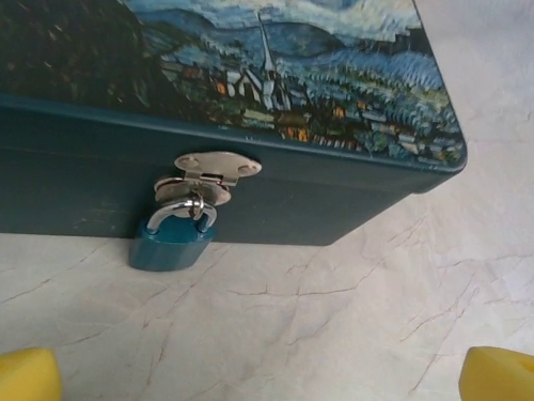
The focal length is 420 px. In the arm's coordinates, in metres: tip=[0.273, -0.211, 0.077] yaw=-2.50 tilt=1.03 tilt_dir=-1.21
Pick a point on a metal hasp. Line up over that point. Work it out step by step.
Metal hasp: pixel (207, 171)
Spot straight below the gripper: (183, 397)
Gap right in the picture ≈ -0.015 m, ignoring height (the point only appears right of the landing spot because of the viewpoint)
Gap up in the picture ≈ 0.048 m
Picture right, in the arm's axes = (cos(yaw), sin(yaw)) = (cos(-2.50), sin(-2.50)) = (-0.801, -0.598)
Picture up, in the arm's axes = (-sin(yaw), cos(yaw)) = (0.598, -0.801)
Move = gap right × picture right + gap up × picture up = -0.015 × (-0.801, -0.598) + 0.048 × (0.598, -0.801) = (0.041, -0.029) m
Goal = tip + move = (0.273, -0.211) + (0.041, -0.029) = (0.314, -0.240) m
Distance to move = √(0.041² + (-0.029)²) = 0.050 m
Lined up before moving (within 0.02 m)? 0.050 ≥ 0.02, so no
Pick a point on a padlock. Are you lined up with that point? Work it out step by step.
Padlock: pixel (172, 245)
Spot straight below the gripper: (183, 397)
Gap right in the picture ≈ -0.015 m
Gap up in the picture ≈ 0.044 m
Picture right, in the arm's axes = (cos(yaw), sin(yaw)) = (cos(-2.50), sin(-2.50)) = (-0.801, -0.598)
Picture up, in the arm's axes = (-sin(yaw), cos(yaw)) = (0.598, -0.801)
Move = gap right × picture right + gap up × picture up = -0.015 × (-0.801, -0.598) + 0.044 × (0.598, -0.801) = (0.038, -0.026) m
Goal = tip + move = (0.273, -0.211) + (0.038, -0.026) = (0.311, -0.237) m
Distance to move = √(0.038² + (-0.026)²) = 0.046 m
Lined up (within 0.02 m)? 0.046 ≥ 0.02, so no
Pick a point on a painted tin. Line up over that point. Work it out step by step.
Painted tin: pixel (241, 50)
Spot straight below the gripper: (183, 397)
Gap right in the picture ≈ -0.013 m, ignoring height (the point only appears right of the landing spot because of the viewpoint)
Gap up in the picture ≈ 0.078 m
Picture right, in the arm's axes = (cos(yaw), sin(yaw)) = (cos(-2.50), sin(-2.50)) = (-0.801, -0.598)
Picture up, in the arm's axes = (-sin(yaw), cos(yaw)) = (0.598, -0.801)
Move = gap right × picture right + gap up × picture up = -0.013 × (-0.801, -0.598) + 0.078 × (0.598, -0.801) = (0.057, -0.055) m
Goal = tip + move = (0.273, -0.211) + (0.057, -0.055) = (0.330, -0.266) m
Distance to move = √(0.057² + (-0.055)²) = 0.079 m
Lined up before moving (within 0.02 m)? 0.079 ≥ 0.02, so no
